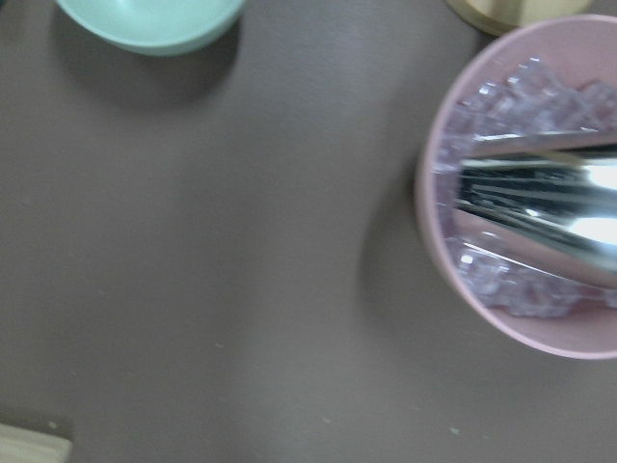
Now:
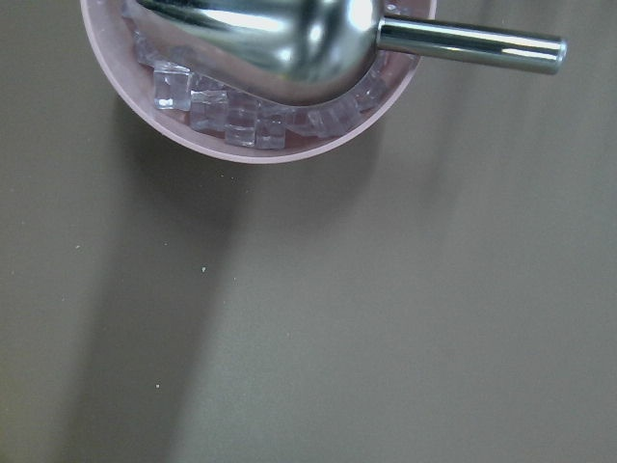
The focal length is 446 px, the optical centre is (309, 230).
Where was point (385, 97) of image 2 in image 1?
out of view
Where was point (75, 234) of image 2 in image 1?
[331, 409]
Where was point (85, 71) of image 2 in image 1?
[331, 239]
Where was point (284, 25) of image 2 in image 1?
out of view
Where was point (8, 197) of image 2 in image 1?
[258, 376]
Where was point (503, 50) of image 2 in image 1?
out of view
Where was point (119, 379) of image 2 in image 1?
out of view
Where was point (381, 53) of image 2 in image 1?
out of view
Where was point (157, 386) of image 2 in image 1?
out of view
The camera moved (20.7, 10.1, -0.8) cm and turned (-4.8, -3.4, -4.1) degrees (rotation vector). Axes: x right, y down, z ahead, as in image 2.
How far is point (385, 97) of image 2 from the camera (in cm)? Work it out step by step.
Match in image 1: out of view, so can't triangulate
Estimated depth ≈ 26.1 cm
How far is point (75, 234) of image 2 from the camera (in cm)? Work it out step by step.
Match in image 1: (331, 409)
Lens distortion: small
Without the rotation = (331, 409) rotated by (4.8, 3.4, 4.1) degrees = (345, 370)
Shift in x = 345 - 75 = 270 px
Pixels from centre = 345 - 309 = 36 px
Depth = (focal length * move right - pixels from centre * move ahead) / shift = (446 * 20.7 - 36 * (-0.8)) / 270 = (9232.2 - (-28.8)) / 270 = 9261 / 270 = 34.3 cm
